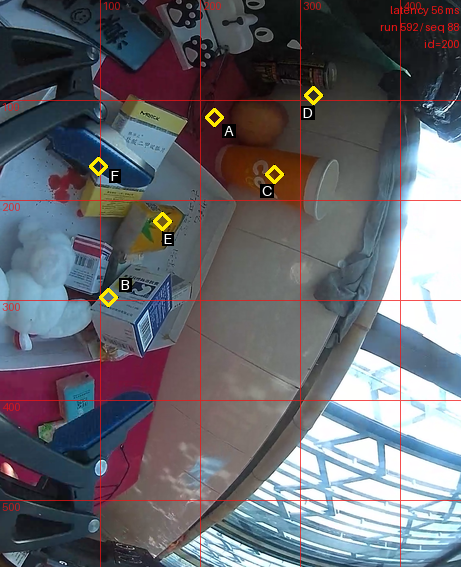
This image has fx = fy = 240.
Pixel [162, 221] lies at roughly 245 mm from the camera.
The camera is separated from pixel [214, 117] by 287 mm.
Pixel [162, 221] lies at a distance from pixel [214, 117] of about 181 mm.
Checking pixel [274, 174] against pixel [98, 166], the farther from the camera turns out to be pixel [274, 174].
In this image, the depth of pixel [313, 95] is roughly 311 mm.
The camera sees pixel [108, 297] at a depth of 205 mm.
